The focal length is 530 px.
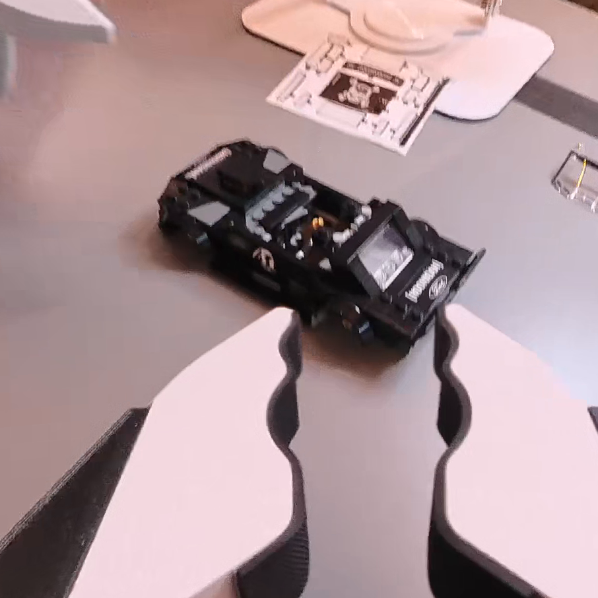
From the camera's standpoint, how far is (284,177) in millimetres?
290

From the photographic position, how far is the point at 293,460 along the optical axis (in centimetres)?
8.2

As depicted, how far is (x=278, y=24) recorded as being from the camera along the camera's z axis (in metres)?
0.454

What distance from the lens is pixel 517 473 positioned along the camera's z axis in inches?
2.93

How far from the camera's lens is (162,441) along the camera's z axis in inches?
3.49

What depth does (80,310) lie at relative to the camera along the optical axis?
0.271 meters

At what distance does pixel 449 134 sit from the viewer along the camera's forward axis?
367mm

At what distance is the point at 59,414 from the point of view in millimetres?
235
